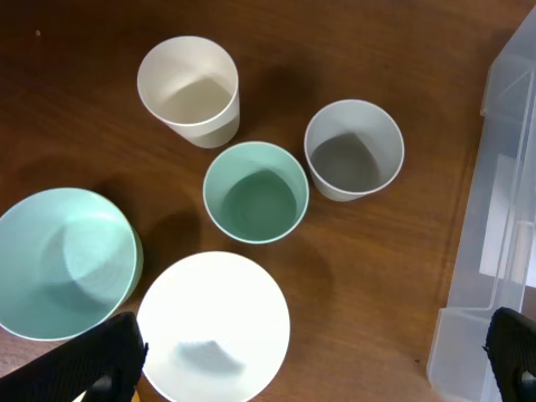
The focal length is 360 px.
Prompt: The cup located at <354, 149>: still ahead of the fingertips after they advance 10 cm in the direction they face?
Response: yes

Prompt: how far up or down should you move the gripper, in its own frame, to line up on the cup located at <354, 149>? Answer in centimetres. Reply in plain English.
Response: The up/down offset of the cup located at <354, 149> from the tool axis, in gripper coordinates, is 3.7 cm down.

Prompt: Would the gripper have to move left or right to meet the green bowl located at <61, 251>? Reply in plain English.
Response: From the hand's current position, the green bowl located at <61, 251> is to the left.

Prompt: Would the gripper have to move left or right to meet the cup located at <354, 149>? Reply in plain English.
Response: Relative to the gripper, the cup located at <354, 149> is on the right.

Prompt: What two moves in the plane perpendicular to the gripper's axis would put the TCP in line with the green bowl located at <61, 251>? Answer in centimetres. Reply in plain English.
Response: The in-plane displacement from the gripper axis to the green bowl located at <61, 251> amounts to 23.5 cm to the left and 11.3 cm down.

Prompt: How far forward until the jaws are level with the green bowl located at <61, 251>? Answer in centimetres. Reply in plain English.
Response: Depth-wise, along the approach, the green bowl located at <61, 251> lies in front of the fingers by 20.4 cm.

